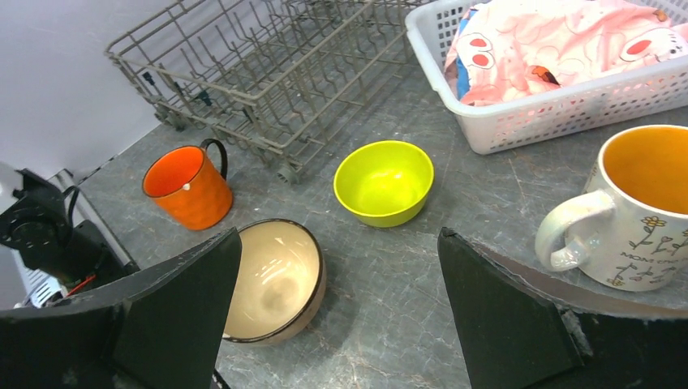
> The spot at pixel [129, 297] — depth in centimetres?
About 7.7 cm
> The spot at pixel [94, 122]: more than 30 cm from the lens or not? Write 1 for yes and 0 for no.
1
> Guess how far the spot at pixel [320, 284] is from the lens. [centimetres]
About 32.1 cm
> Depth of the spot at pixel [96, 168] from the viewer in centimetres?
About 72.9 cm
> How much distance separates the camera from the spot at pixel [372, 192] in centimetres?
About 44.1 cm
